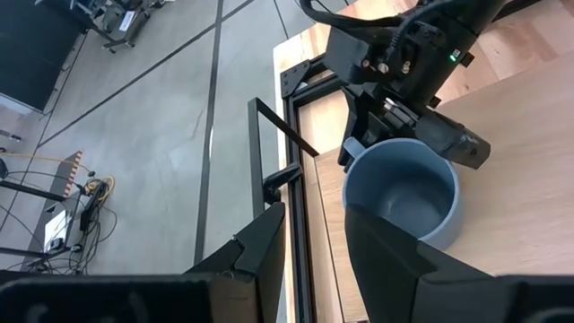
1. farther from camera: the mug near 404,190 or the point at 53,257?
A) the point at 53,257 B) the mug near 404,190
A
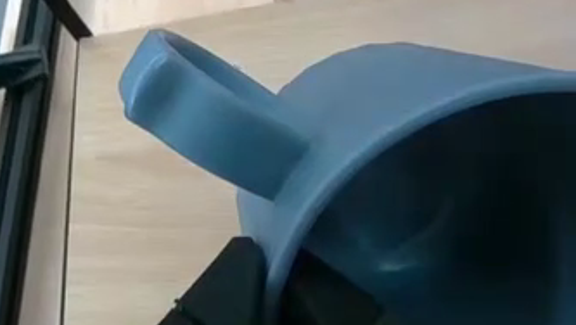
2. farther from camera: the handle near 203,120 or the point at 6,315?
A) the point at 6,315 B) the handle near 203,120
A
